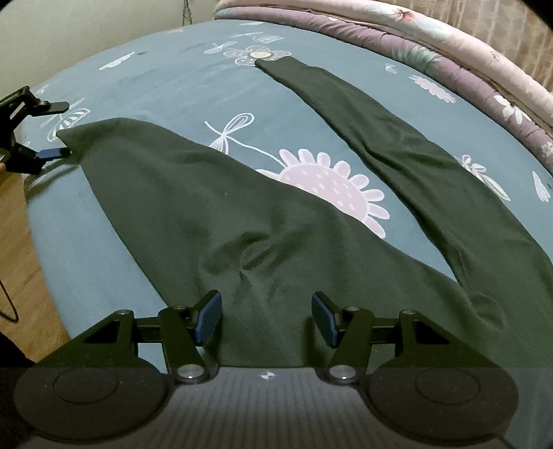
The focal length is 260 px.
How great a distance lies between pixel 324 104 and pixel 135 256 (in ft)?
1.101

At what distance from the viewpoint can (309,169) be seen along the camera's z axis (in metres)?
0.274

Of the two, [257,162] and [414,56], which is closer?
[257,162]

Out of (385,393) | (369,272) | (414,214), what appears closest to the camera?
(385,393)

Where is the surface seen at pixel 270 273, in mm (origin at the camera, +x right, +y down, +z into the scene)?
(0, 29, 198)

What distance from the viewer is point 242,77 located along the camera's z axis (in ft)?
1.353

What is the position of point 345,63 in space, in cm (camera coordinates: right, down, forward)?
(18.5, -42.8, 51.4)

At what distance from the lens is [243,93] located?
37.0cm

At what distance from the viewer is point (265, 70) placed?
432mm

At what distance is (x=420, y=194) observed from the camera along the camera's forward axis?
0.263m

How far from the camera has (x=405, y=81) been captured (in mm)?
502

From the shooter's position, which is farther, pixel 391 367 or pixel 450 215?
pixel 450 215

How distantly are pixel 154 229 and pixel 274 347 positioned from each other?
0.145 meters

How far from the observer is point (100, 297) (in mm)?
179

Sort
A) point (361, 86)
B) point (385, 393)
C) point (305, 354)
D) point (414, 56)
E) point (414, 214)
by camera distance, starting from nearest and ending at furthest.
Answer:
point (385, 393) → point (305, 354) → point (414, 214) → point (361, 86) → point (414, 56)

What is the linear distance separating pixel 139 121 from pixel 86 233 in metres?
0.196

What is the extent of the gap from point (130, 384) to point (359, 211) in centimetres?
24.0

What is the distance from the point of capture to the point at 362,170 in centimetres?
28.3

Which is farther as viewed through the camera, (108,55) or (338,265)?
(108,55)

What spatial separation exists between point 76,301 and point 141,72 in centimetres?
52.6

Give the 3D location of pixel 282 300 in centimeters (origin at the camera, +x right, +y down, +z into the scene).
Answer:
(0.9, 4.8, 18.6)

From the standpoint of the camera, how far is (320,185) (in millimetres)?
260

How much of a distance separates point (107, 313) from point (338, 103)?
1.354 feet
